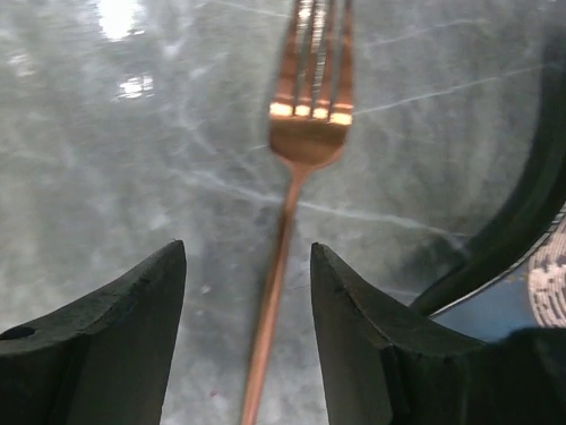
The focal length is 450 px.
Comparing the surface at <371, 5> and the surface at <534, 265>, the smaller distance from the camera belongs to the surface at <371, 5>.
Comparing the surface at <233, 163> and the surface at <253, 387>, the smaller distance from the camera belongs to the surface at <233, 163>.
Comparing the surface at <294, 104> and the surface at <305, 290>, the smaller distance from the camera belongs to the surface at <294, 104>.
